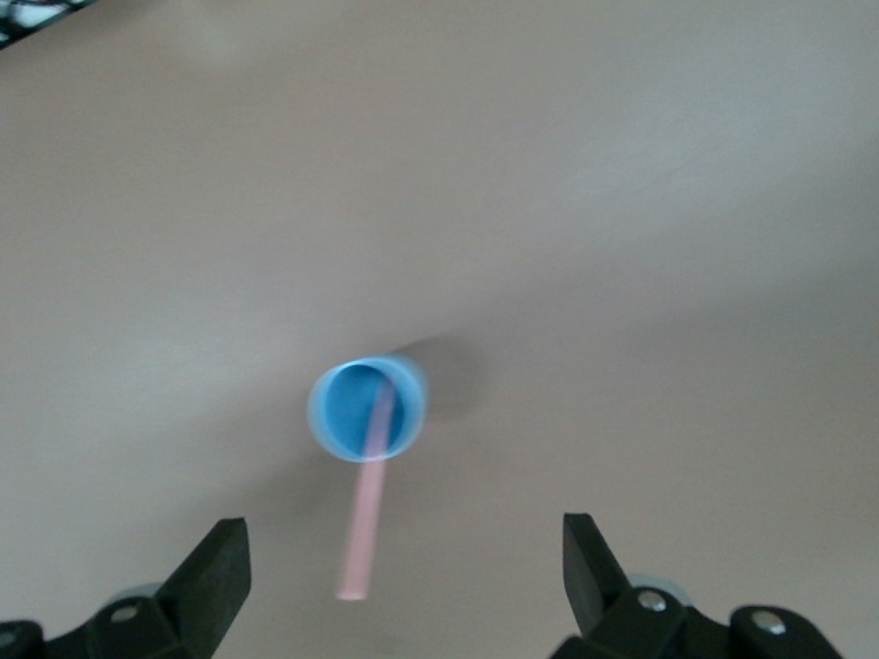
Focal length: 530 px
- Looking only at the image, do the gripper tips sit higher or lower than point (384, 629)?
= higher
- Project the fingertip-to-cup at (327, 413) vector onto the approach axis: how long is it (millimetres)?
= 233
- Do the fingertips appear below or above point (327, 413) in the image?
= below
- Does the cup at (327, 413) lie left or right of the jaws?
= left
